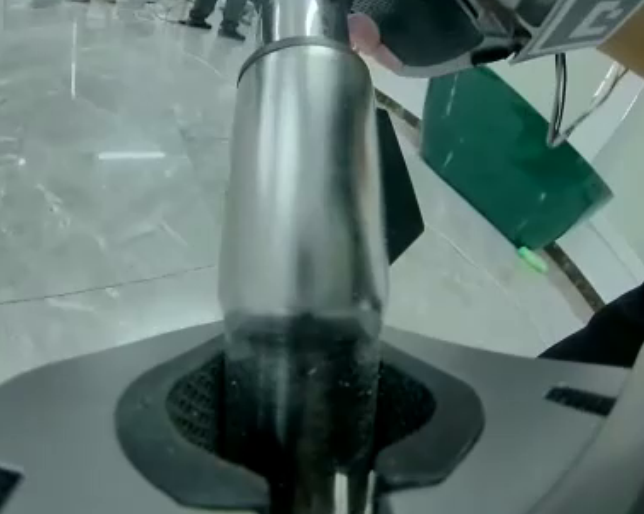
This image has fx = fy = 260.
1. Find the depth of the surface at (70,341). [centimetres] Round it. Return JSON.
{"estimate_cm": 25}
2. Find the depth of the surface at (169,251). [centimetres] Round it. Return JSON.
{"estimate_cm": 39}
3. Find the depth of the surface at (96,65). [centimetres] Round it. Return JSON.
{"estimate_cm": 56}
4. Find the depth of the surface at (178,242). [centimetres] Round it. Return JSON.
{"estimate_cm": 41}
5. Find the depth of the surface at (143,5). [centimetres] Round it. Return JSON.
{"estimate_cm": 137}
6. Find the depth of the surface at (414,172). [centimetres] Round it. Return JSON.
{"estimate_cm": 116}
